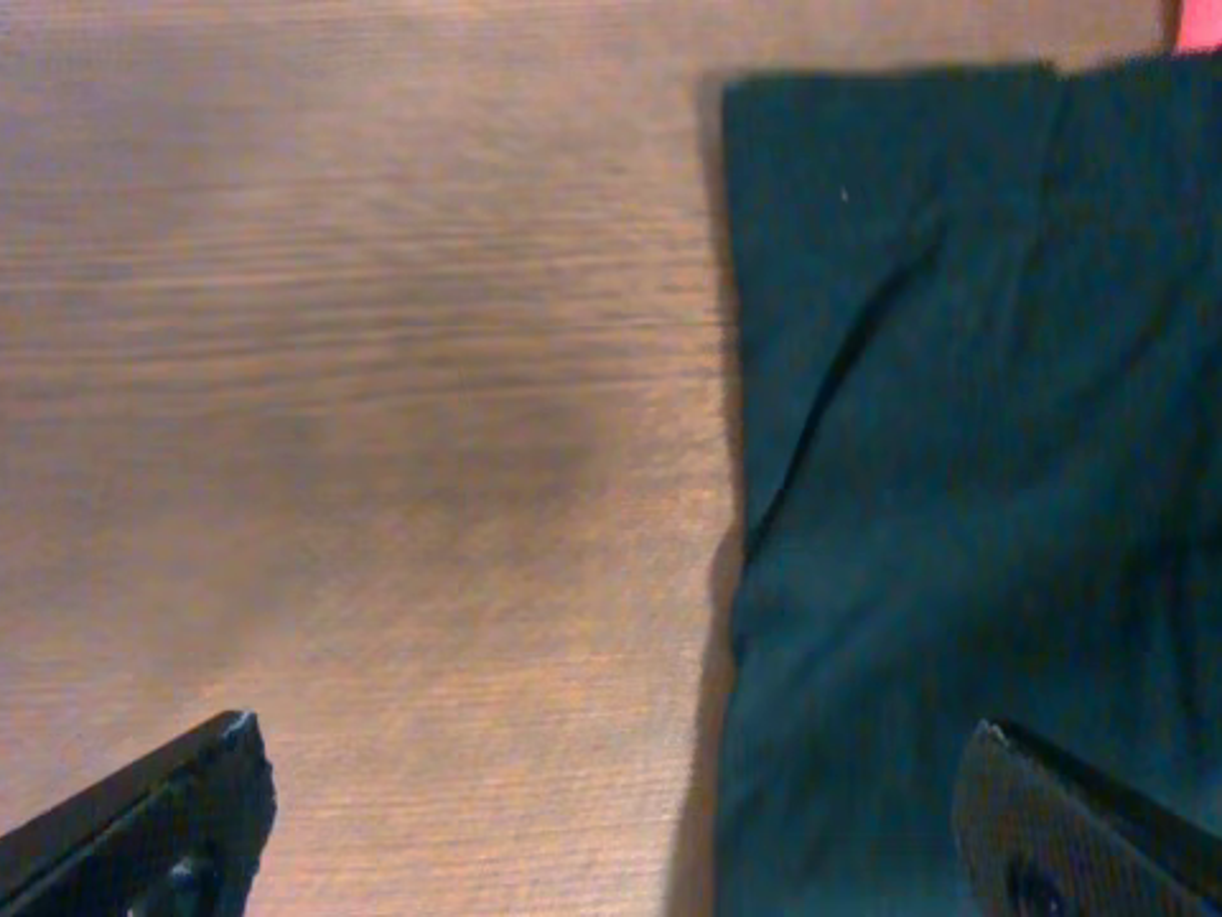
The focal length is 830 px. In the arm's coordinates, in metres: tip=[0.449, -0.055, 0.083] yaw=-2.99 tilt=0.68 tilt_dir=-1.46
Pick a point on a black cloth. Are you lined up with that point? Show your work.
Black cloth: at (1088, 271)
Where the gripper would land, going straight down: (600, 713)
Offset right in the image ≈ 0.117 m
Offset up in the image ≈ 0.105 m
Image right, in the arm's axes = (cos(yaw), sin(yaw)) = (cos(-2.99), sin(-2.99)) = (-0.989, -0.151)
Image up, in the arm's axes = (-sin(yaw), cos(yaw)) = (0.151, -0.989)
Move = offset right × image right + offset up × image up = 0.117 × (-0.989, -0.151) + 0.105 × (0.151, -0.989) = (-0.100, -0.122) m
Target = tip + move = (0.449, -0.055) + (-0.100, -0.122) = (0.349, -0.177) m
Length of the move = √((-0.100)² + (-0.122)²) = 0.158 m
Lined up (within 0.02 m)? 0.158 ≥ 0.02, so no
